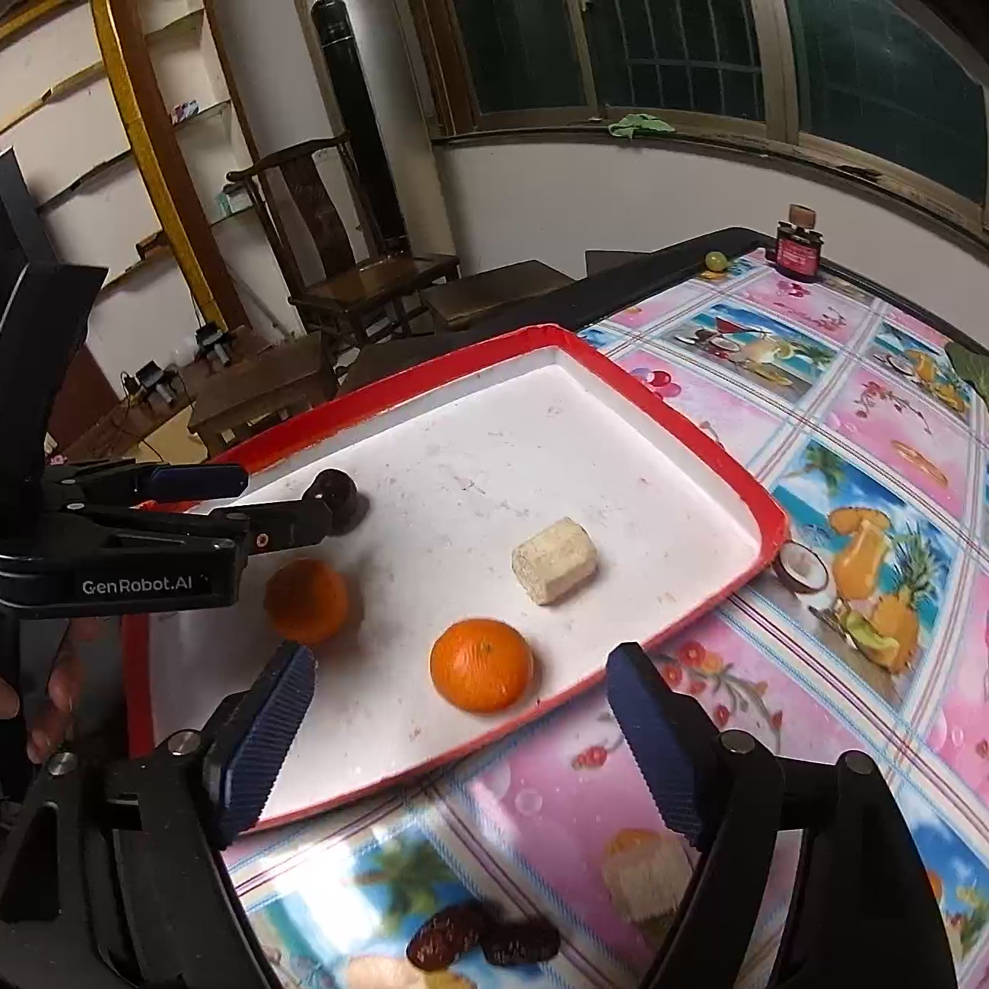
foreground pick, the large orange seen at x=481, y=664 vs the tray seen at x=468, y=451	large orange
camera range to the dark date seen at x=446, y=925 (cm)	11.0
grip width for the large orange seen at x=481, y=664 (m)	0.036
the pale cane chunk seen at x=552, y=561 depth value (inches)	7.1
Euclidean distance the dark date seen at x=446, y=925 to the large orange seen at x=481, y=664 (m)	0.094
